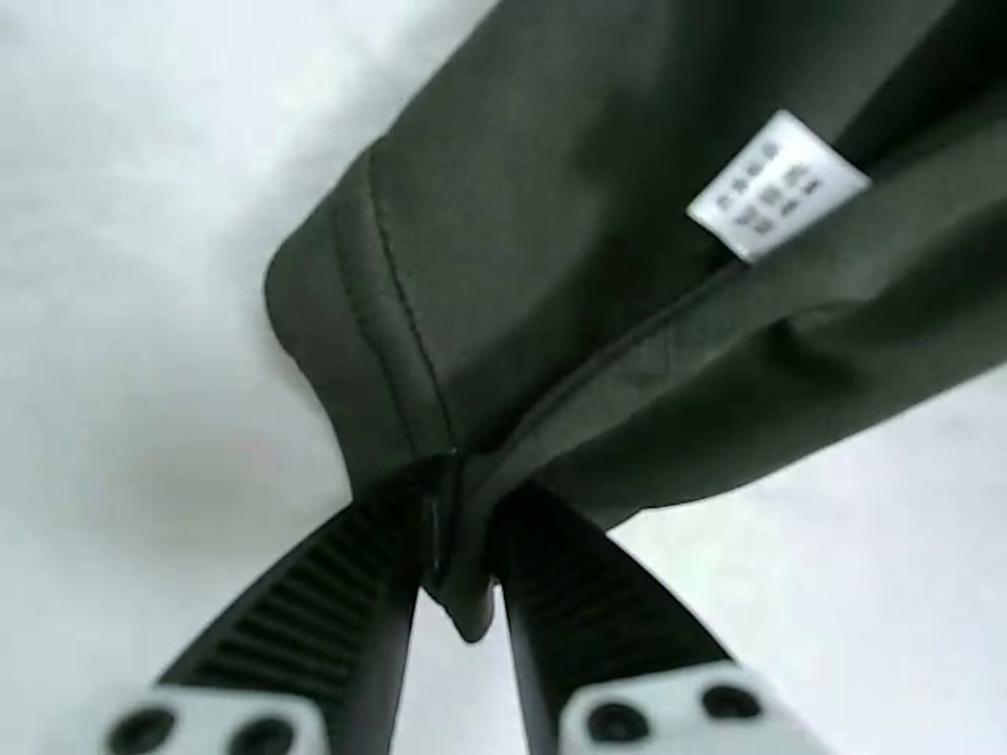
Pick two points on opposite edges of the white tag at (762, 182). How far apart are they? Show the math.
Actual span: about 1.5 cm
Edges: (736, 157), (808, 225)
Apparent span = sqrt((808 - 736)^2 + (225 - 157)^2) = 99 px
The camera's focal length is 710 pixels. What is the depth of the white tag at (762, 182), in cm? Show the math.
Distance from the camera = focal length * actual span / apparent span = 710 * 1.5 / 99 = 10.8 cm
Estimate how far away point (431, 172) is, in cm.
9.9
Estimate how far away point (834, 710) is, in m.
0.148
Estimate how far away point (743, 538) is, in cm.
13.2
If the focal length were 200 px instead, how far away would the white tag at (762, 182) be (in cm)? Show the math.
Distance from the camera = focal length * actual span / apparent span = 200 * 1.5 / 99 = 3.0 cm
